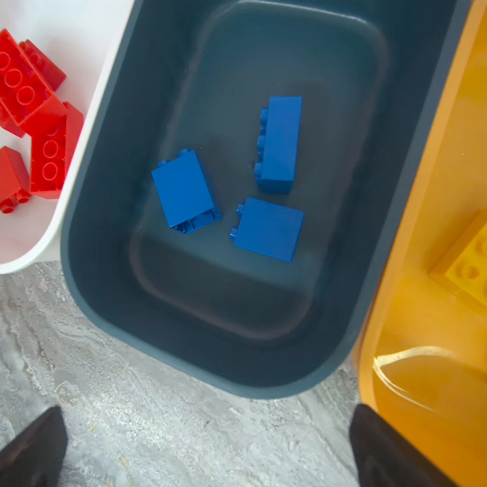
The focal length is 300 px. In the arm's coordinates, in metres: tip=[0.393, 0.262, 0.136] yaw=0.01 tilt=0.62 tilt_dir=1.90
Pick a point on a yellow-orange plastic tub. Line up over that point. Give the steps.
Yellow-orange plastic tub: at (425, 175)
Spot straight below the gripper: (228, 371)
Gap right in the picture ≈ 0.091 m
Gap up in the picture ≈ 0.085 m
Picture right, in the arm's axes = (cos(yaw), sin(yaw)) = (cos(0.01), sin(0.01)) = (1.000, 0.010)
Picture up, in the arm's axes = (-sin(yaw), cos(yaw)) = (-0.010, 1.000)
Move = gap right × picture right + gap up × picture up = 0.091 × (1.000, 0.010) + 0.085 × (-0.010, 1.000) = (0.090, 0.086) m
Target = tip + move = (0.393, 0.262) + (0.090, 0.086) = (0.483, 0.348) m
Length of the move = √(0.090² + 0.086²) = 0.124 m
Lined up already (within 0.02 m)? 0.124 ≥ 0.02, so no
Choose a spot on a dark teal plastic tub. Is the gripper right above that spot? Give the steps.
Dark teal plastic tub: at (237, 314)
Spot straight below the gripper: (228, 371)
Gap right in the picture ≈ -0.001 m
Gap up in the picture ≈ 0.022 m
Picture right, in the arm's axes = (cos(yaw), sin(yaw)) = (cos(0.01), sin(0.01)) = (1.000, 0.010)
Picture up, in the arm's axes = (-sin(yaw), cos(yaw)) = (-0.010, 1.000)
Move = gap right × picture right + gap up × picture up = -0.001 × (1.000, 0.010) + 0.022 × (-0.010, 1.000) = (-0.001, 0.022) m
Target = tip + move = (0.393, 0.262) + (-0.001, 0.022) = (0.392, 0.284) m
Length of the move = √((-0.001)² + 0.022²) = 0.022 m
Lined up (within 0.02 m)? 0.022 ≥ 0.02, so no
